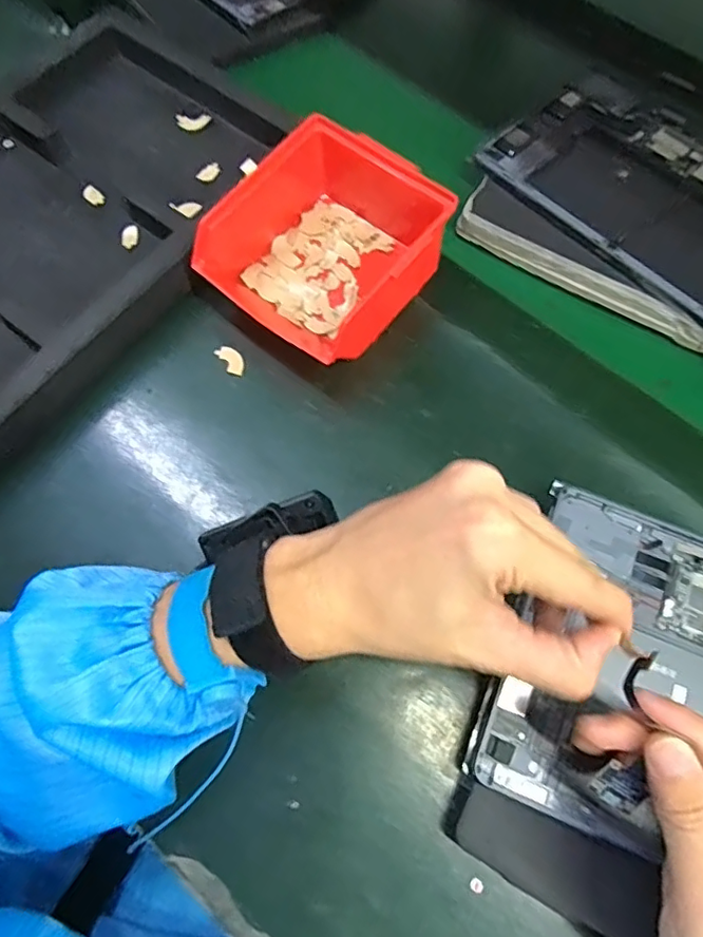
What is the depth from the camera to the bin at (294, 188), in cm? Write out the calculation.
Edges: (398, 154), (258, 324)
Real size across the view ≈ 14.7 cm
Size in the image = √((398 − 258)² + (324 − 154)²) = 220 px
Focal length ≈ 590 px
Distance = focal length × real size / size in the image = 590 × 14.7 / 220 = 39.4 cm
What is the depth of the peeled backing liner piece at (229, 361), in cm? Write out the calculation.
Edges: (222, 346), (242, 375)
Real size across the view ≈ 2.5 cm
Size in the image = √((242 − 222)² + (375 − 346)²) = 35 px
Distance = focal length × real size / size in the image = 590 × 2.5 / 35 = 42.1 cm
